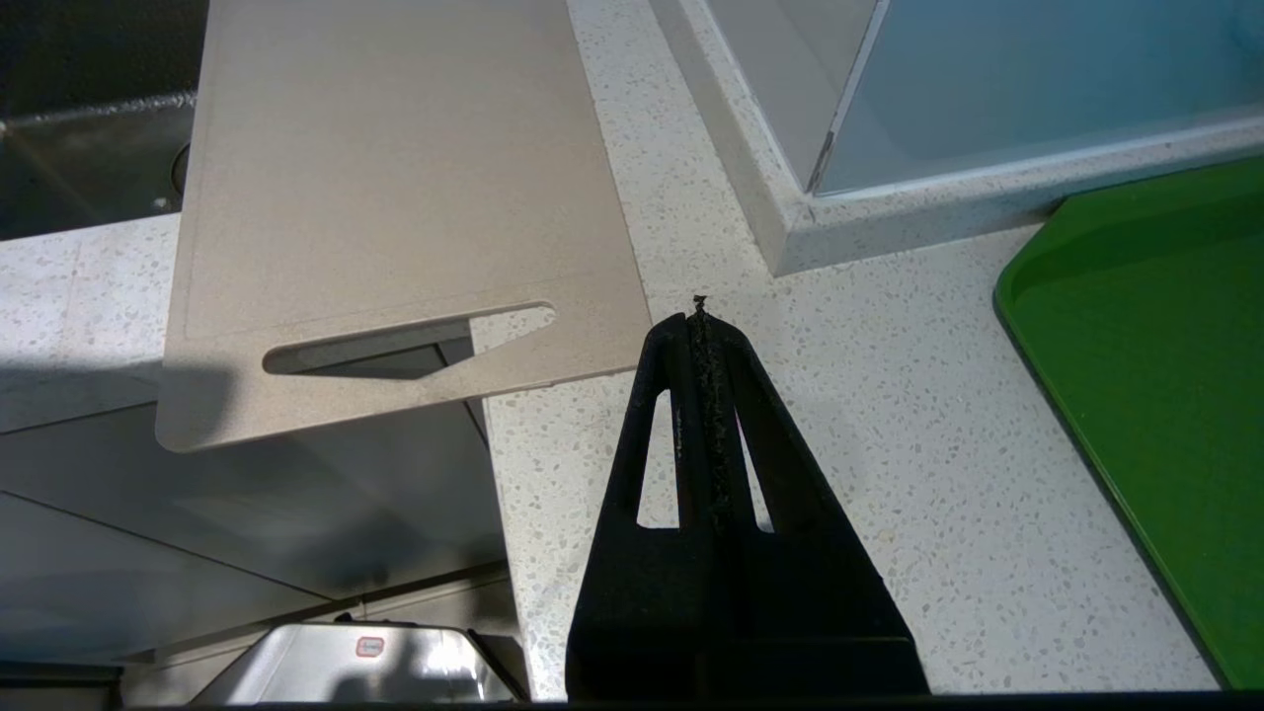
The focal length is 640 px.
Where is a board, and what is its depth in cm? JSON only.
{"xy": [394, 189], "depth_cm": 39.4}
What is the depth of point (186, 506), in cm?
53.2
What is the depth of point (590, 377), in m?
0.34
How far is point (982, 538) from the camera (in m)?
0.30
